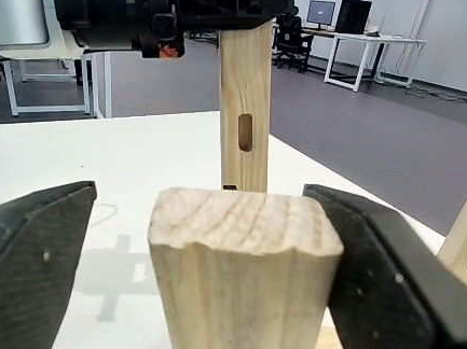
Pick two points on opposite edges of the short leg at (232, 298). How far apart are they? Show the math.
True size ≈ 3.9 cm
Opposite edges: (161, 298), (328, 298)
Size in the image = 328 − 161 = 167 px
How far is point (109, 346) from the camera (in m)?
0.27
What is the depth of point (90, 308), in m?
0.30
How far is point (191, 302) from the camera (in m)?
0.08
